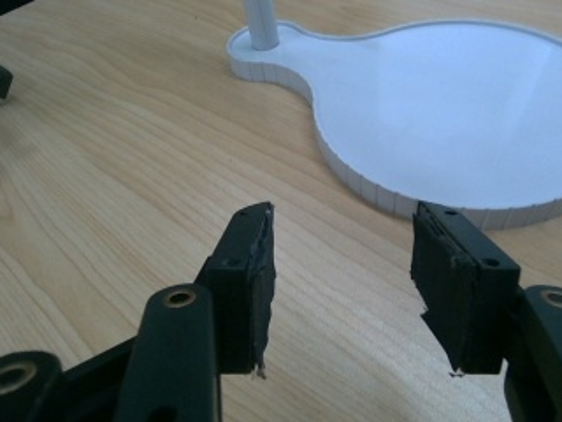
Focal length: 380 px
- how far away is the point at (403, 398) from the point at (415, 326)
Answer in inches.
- 1.1 inches
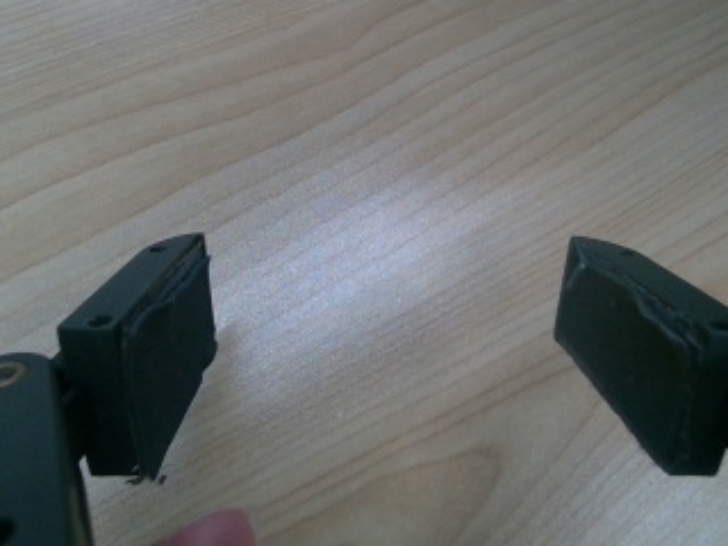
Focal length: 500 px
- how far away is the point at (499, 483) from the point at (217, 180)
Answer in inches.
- 4.2 inches
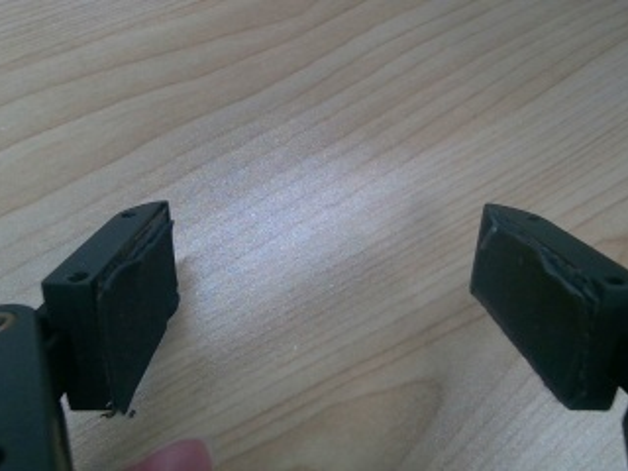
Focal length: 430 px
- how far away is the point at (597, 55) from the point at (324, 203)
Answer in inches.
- 5.0 inches
